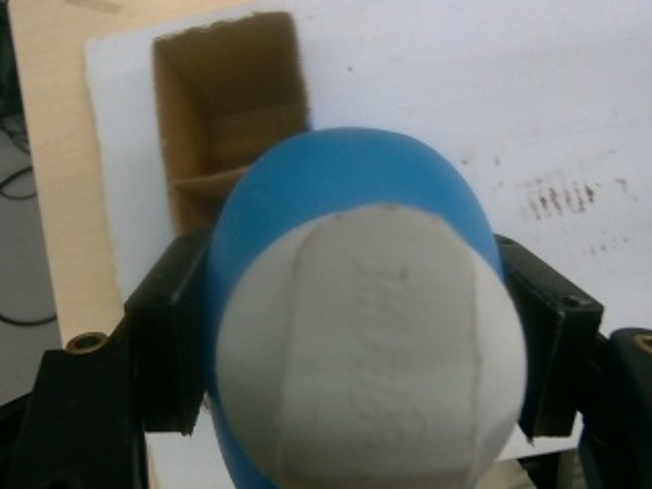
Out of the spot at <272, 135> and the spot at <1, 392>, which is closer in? spot at <272, 135>
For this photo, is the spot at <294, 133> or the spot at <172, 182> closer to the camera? spot at <172, 182>
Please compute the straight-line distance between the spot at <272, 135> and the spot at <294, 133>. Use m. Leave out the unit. 0.023
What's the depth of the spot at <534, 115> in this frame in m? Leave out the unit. 0.451
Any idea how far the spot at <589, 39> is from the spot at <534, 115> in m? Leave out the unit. 0.094
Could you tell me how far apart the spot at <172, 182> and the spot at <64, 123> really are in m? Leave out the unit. 0.282
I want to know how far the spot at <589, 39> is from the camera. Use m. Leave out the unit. 0.455
